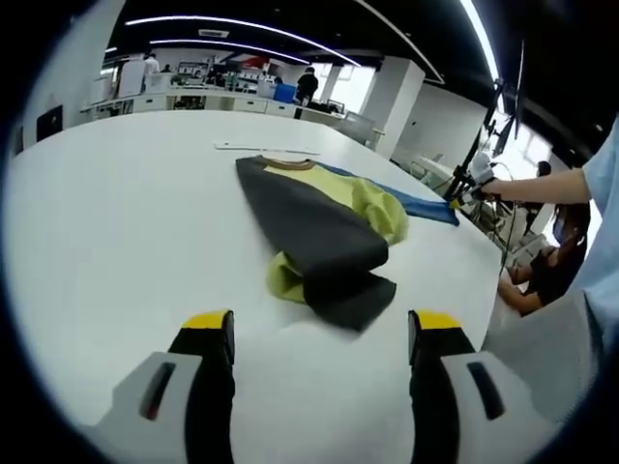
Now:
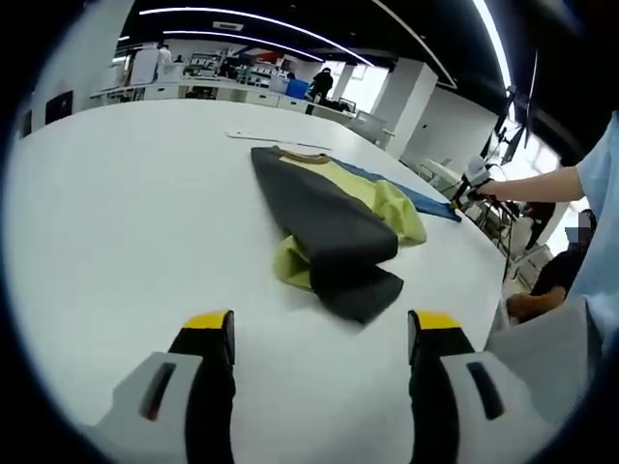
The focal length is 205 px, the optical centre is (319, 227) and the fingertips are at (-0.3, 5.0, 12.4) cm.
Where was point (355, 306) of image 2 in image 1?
[350, 314]
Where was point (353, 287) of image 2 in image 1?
[347, 296]
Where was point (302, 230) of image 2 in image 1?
[292, 244]
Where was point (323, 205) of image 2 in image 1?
[311, 215]
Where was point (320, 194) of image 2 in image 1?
[307, 204]
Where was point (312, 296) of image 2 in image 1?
[307, 308]
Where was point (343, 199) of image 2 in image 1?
[331, 207]
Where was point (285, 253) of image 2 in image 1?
[278, 269]
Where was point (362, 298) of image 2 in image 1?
[356, 306]
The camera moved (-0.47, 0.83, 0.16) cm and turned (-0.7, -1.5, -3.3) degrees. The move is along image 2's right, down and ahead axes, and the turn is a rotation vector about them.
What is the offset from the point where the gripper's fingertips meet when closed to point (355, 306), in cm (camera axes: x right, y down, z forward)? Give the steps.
In image 1: (350, 314)
Lens distortion: small
With the camera's turn undone = (350, 314) rotated by (0.7, 1.5, 3.3) degrees = (350, 313)
Shift in y = 313 - 306 = 7 px, too small to triangulate
Depth by eye ≈ 16.7 cm
Right of the camera ≈ 3.1 cm
Down from the camera ≈ 6.9 cm
From the fingertips = (right, down, depth) - fingertips = (3.1, 6.9, 16.7) - (-0.3, 5.0, 12.4) = (3.4, 1.9, 4.3) cm
Between the fingers? no
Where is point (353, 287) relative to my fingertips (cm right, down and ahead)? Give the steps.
In image 1: (347, 296)
Lens distortion: small
With the camera's turn undone = (347, 296) rotated by (0.7, 1.5, 3.3) degrees = (348, 295)
Shift in y = 295 - 287 = 8 px, too small to triangulate
Depth by eye ≈ 18.0 cm
Right of the camera ≈ 3.1 cm
Down from the camera ≈ 5.5 cm
From the fingertips = (right, down, depth) - fingertips = (3.1, 5.5, 18.0) - (-0.3, 5.0, 12.4) = (3.4, 0.5, 5.6) cm
Between the fingers? no
